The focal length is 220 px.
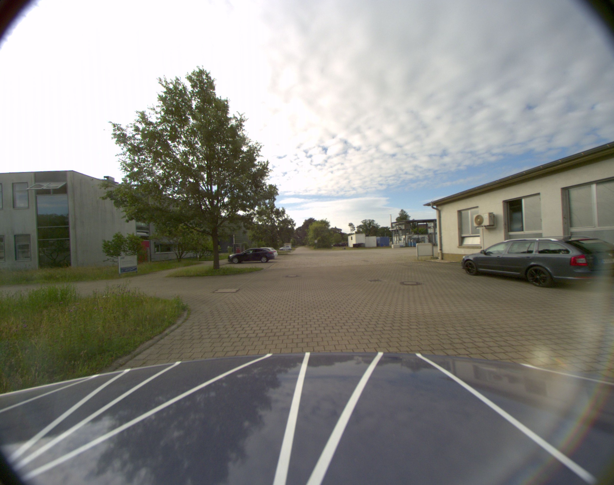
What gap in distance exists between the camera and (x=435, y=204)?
1484cm

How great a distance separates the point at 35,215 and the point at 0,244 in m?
3.44

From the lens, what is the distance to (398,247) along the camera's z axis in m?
51.2

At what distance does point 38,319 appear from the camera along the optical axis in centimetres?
467

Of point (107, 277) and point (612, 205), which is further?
point (107, 277)

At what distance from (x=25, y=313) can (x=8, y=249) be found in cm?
2062

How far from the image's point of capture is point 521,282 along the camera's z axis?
7045 millimetres

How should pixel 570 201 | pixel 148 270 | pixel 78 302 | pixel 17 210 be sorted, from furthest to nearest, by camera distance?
pixel 17 210, pixel 148 270, pixel 570 201, pixel 78 302

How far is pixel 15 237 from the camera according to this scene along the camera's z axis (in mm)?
16528

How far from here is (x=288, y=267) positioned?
649 inches

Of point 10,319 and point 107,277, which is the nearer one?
point 10,319

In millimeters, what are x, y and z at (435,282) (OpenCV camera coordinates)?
(5570, 1646, 9405)

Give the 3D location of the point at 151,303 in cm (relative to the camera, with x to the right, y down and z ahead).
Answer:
(-346, 130, 477)

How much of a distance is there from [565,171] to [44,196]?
104 feet

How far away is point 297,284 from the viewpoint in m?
9.82

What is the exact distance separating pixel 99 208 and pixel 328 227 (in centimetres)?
6519

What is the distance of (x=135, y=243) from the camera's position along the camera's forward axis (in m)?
17.8

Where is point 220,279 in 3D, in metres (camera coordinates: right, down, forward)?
(-4.80, 1.85, 11.74)

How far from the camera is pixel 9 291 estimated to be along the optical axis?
10280 millimetres

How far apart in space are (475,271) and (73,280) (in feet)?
66.5

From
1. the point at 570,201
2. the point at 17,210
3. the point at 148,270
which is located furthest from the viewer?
the point at 17,210

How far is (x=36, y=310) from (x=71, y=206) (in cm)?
1758

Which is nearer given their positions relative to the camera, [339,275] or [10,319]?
[10,319]
